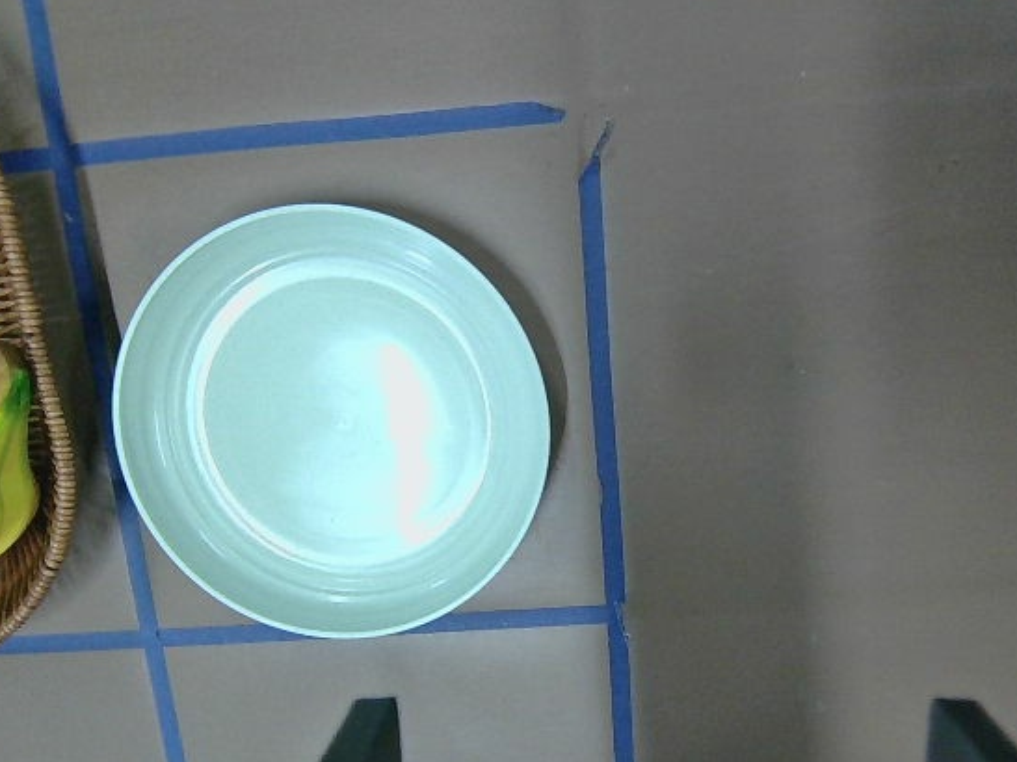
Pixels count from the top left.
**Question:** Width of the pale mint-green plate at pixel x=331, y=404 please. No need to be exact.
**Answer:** Close to 8 in.

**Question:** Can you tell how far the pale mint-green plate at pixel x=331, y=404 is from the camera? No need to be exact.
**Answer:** The pale mint-green plate at pixel x=331, y=404 sits about 16 in away.

